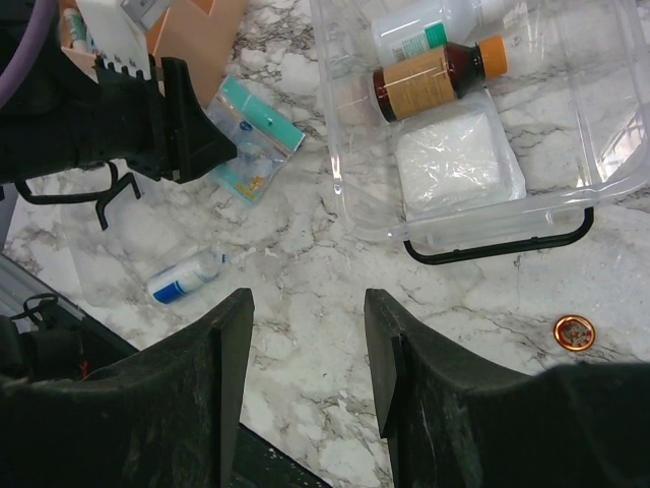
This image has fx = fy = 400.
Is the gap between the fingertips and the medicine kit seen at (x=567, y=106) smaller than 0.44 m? yes
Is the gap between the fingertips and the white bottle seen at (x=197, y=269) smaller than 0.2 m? no
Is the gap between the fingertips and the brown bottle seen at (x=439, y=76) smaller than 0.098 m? no
